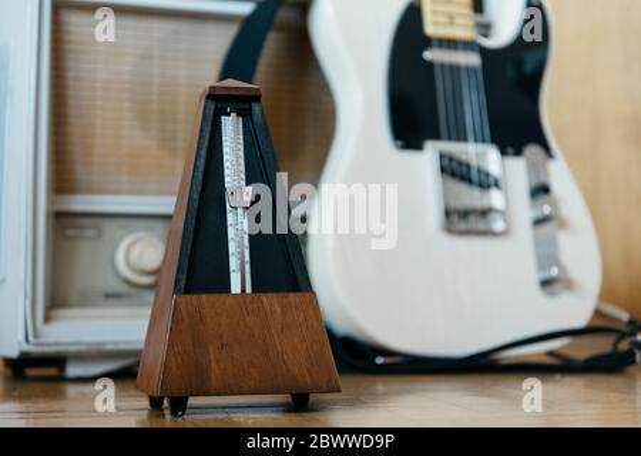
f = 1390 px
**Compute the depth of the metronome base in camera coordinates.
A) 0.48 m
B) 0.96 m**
B

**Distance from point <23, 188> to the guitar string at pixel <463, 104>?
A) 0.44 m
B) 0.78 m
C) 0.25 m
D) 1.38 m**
A

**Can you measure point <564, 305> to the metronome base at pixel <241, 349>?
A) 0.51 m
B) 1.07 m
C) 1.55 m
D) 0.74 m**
A

